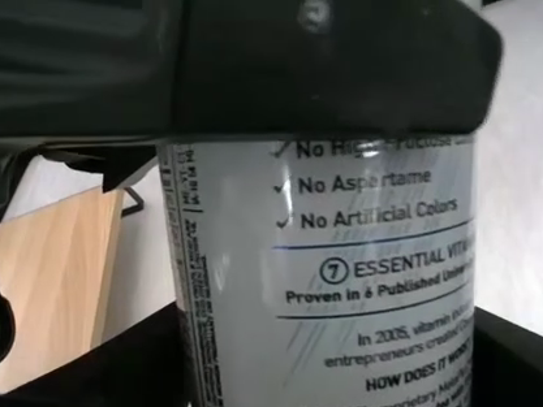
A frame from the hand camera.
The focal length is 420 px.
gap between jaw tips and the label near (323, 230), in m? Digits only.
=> 0.05
